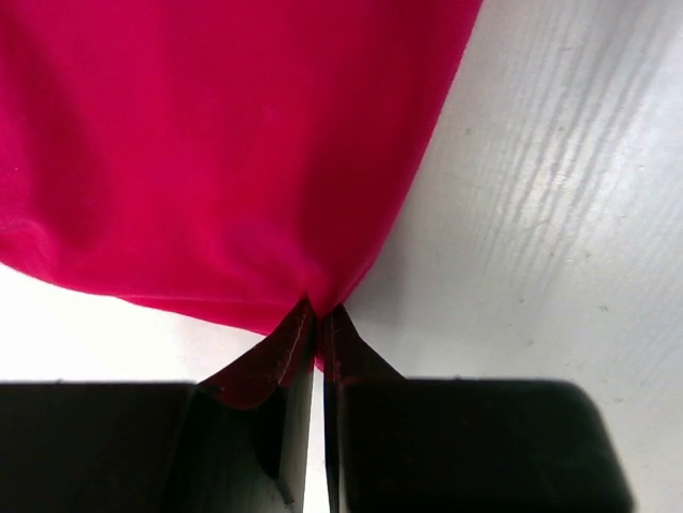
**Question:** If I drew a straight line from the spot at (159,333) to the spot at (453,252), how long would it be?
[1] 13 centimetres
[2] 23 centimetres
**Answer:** [1]

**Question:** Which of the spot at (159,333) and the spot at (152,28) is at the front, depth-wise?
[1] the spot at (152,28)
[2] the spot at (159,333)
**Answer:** [1]

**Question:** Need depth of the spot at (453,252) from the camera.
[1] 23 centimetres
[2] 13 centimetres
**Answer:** [2]

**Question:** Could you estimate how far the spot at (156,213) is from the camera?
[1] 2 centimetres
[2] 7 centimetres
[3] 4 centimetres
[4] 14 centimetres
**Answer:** [4]

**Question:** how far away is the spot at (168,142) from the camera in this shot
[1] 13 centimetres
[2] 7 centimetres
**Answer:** [1]

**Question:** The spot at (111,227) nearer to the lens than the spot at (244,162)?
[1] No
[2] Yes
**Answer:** [1]

